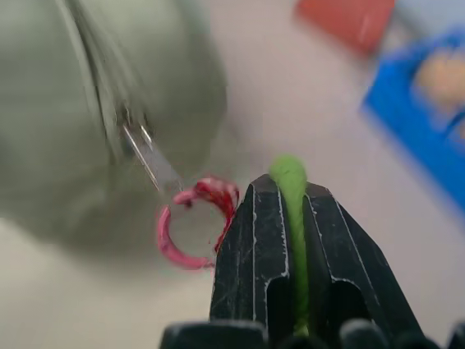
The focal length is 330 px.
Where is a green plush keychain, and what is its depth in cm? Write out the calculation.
Location: (287, 184)
Edges: (285, 155), (309, 305)
Size in the image = √((309 - 285)² + (305 - 155)²) = 152 px
Real size ≈ 3.5 cm
Depth = focal length · real size / size in the image = 330 · 3.5 / 152 = 7.6 cm
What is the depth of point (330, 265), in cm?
6.1
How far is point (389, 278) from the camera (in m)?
0.061
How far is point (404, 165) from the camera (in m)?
0.360
